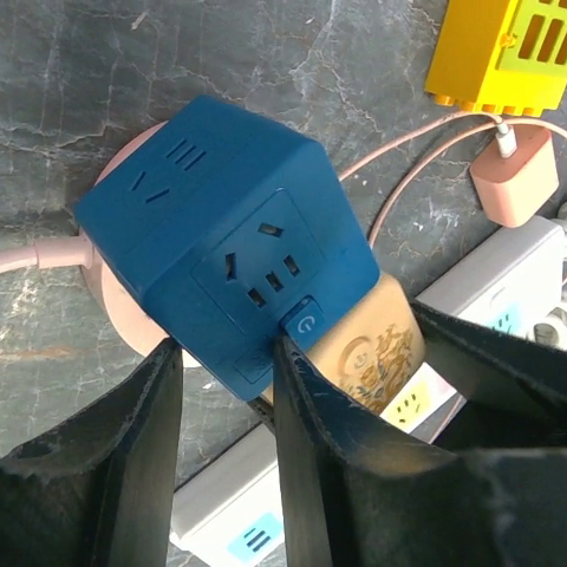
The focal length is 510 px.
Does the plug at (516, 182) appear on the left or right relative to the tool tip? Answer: right
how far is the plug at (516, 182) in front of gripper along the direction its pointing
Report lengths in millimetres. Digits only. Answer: 139
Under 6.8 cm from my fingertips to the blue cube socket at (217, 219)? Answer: yes
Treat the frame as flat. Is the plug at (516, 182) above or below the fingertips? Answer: above
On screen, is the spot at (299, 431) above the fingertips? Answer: no
